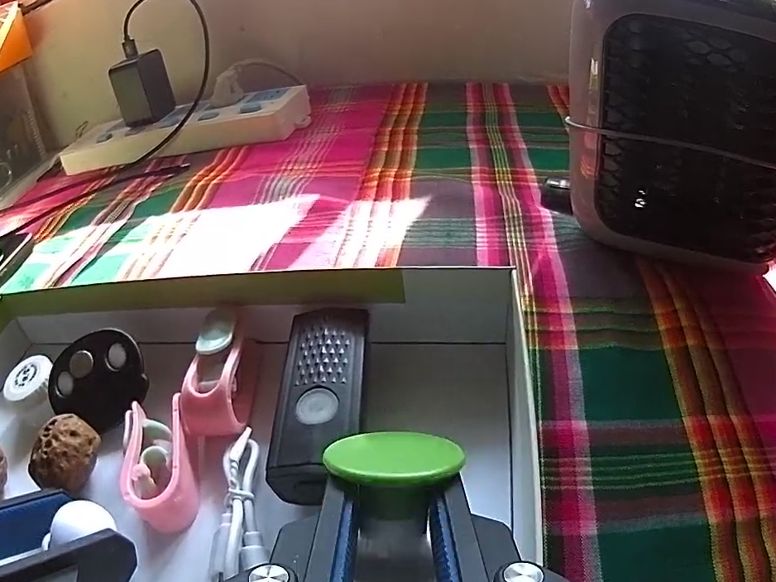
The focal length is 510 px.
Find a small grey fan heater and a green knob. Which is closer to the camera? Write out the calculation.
Small grey fan heater: at (696, 118), depth ≈ 15.8 cm
Green knob: at (384, 459), depth ≈ 10.9 cm
Comparison: 10.9 < 15.8
Closer to the camera: green knob
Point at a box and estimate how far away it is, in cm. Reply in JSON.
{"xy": [448, 365], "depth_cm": 18.1}
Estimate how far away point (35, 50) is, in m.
0.430
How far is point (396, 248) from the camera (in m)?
0.242
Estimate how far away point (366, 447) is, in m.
0.115
